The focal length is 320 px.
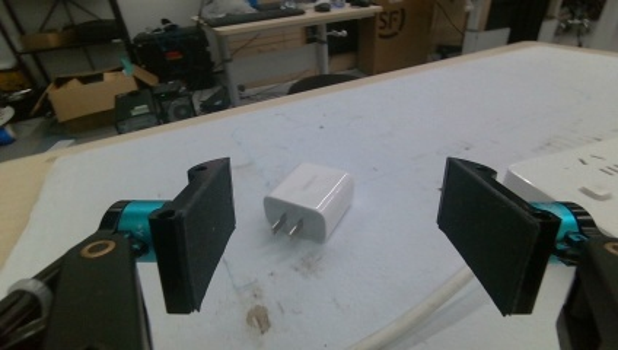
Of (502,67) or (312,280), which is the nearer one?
(312,280)

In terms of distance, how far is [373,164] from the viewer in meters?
0.285

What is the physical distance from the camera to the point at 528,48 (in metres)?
0.570

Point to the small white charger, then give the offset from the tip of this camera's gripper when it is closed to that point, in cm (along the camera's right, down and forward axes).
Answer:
[311,199], offset (-0.8, 0.8, 8.9)

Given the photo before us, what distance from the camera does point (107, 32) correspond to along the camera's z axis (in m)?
2.267

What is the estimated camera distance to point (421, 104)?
15.34 inches

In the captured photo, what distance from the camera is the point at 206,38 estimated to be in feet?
7.668

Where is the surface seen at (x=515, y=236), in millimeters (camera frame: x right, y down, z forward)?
(48, 14, 73)

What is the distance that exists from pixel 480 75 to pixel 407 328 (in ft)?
1.432

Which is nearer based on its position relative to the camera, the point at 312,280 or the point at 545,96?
the point at 312,280

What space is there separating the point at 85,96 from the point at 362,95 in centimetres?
202.5

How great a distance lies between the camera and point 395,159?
28.8cm

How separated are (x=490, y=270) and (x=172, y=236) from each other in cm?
7.9

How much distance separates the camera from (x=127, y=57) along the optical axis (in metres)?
2.383

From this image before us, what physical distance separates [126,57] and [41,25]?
0.622 metres

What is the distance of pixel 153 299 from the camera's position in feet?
0.594

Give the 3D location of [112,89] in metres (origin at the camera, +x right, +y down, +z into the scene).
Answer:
(-1.187, -0.515, 1.899)

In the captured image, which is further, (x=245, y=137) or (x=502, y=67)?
(x=502, y=67)
